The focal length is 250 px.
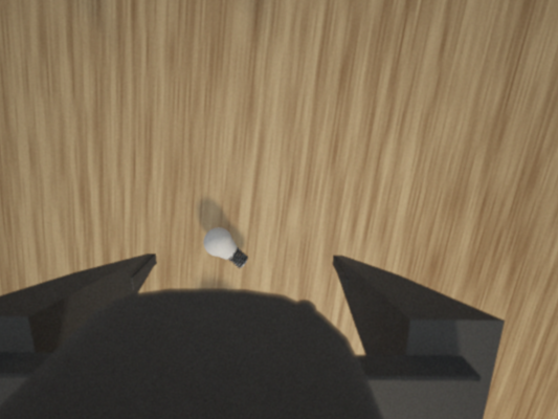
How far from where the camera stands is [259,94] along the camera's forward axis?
0.17m

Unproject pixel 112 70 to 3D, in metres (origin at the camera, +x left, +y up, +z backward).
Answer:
(0.114, 0.095, -0.163)

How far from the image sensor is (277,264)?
0.670 ft

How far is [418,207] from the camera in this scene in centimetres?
19.7

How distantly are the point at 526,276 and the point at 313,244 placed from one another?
17.1 centimetres

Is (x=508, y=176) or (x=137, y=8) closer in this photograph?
(x=137, y=8)

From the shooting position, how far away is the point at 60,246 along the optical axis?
193 mm

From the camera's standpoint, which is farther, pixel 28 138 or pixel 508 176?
pixel 508 176

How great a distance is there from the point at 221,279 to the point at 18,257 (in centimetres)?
16.1

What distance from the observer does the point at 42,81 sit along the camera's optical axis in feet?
0.53

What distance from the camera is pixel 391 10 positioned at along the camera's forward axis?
0.531 ft

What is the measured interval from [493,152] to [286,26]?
171mm

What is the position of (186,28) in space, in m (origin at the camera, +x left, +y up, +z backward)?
(0.061, 0.119, -0.158)

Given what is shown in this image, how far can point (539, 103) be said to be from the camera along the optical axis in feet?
0.60

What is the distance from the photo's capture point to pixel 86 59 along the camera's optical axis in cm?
16.0

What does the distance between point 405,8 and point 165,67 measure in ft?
0.54
